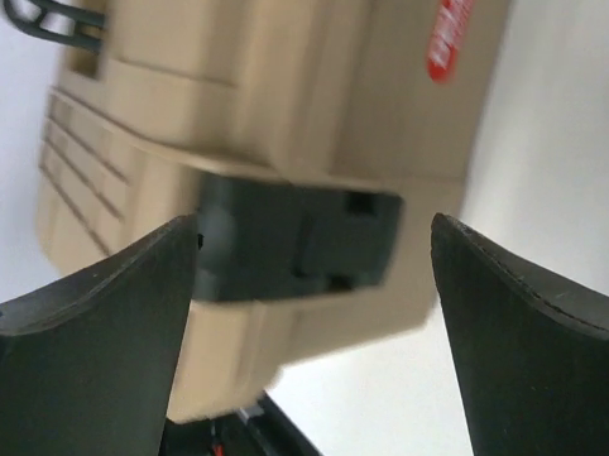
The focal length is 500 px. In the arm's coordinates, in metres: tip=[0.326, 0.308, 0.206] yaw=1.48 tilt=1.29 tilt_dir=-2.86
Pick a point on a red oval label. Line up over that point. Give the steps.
Red oval label: pixel (452, 9)
Where the gripper would land: (588, 247)
Error right in the image ~ -0.029 m
Error up in the image ~ 0.132 m
Image right, in the arm's axes = (cos(yaw), sin(yaw)) = (cos(1.48), sin(1.48)) = (0.091, 0.996)
Image up, in the arm's axes = (-sin(yaw), cos(yaw)) = (-0.996, 0.091)
Move = error right * image right + error up * image up = -0.029 * (0.091, 0.996) + 0.132 * (-0.996, 0.091) = (-0.134, -0.017) m
Target = tip + move = (0.326, 0.308) + (-0.134, -0.017) = (0.192, 0.291) m
Distance to move = sqrt((-0.134)**2 + (-0.017)**2) = 0.135 m
Lined up before the move (within 0.02 m)? 0.135 >= 0.02, so no
